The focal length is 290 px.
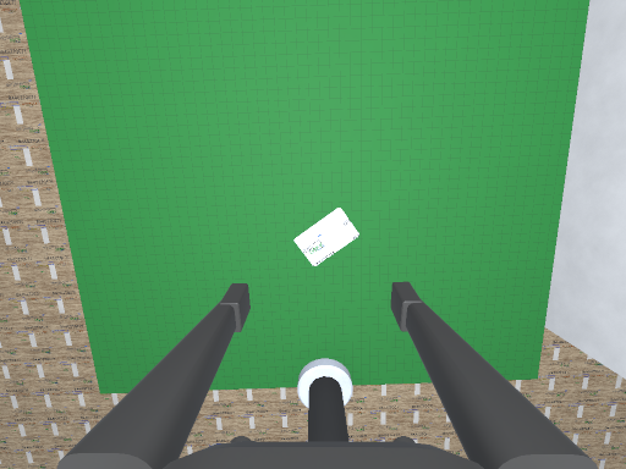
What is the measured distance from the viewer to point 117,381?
1.588 feet

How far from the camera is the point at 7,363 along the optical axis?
144.3 cm

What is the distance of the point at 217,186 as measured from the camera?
42.1 centimetres

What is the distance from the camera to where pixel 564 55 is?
39.0 cm

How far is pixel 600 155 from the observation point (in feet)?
1.73

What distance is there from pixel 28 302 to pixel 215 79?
166.2 cm

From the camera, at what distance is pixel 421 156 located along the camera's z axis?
16.34 inches

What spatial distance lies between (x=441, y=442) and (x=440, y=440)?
0.058 feet

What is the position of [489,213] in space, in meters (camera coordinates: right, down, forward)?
(0.264, -0.032, 0.432)

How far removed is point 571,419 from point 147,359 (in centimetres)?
210.2

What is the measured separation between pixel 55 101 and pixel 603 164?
0.89 metres

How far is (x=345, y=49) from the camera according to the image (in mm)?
387

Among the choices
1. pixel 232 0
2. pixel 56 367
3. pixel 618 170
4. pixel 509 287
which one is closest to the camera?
pixel 232 0

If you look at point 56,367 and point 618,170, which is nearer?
point 618,170

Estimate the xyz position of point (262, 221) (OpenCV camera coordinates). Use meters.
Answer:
(-0.076, -0.019, 0.432)

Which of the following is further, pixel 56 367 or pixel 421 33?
pixel 56 367

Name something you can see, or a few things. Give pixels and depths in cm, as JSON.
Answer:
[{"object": "card", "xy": [327, 237], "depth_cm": 43.7}]

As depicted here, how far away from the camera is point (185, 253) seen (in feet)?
1.45
